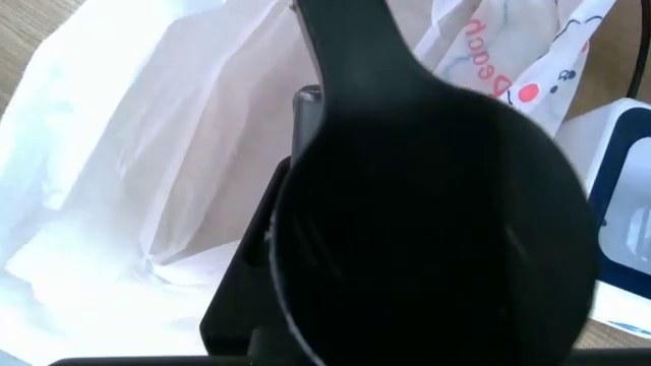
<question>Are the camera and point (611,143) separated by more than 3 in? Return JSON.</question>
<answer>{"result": true}</answer>
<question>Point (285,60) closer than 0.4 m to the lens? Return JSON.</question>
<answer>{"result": true}</answer>
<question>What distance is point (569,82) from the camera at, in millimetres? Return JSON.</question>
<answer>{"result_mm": 200}</answer>
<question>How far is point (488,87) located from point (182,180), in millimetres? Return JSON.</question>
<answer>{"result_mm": 222}</answer>
